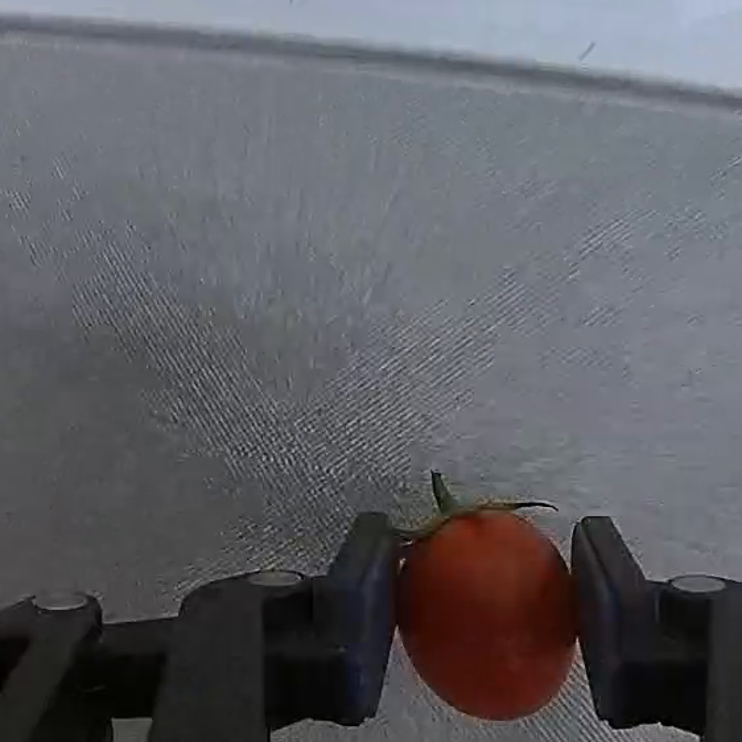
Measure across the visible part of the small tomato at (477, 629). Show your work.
Real size ≈ 3.2 cm
Edge pixels: (454, 709), (514, 503)
Apparent size = √((514 - 454)² + (709 - 503)²) = 215 px
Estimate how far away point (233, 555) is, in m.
0.198
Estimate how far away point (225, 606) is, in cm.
9.5
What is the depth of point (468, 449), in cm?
21.2
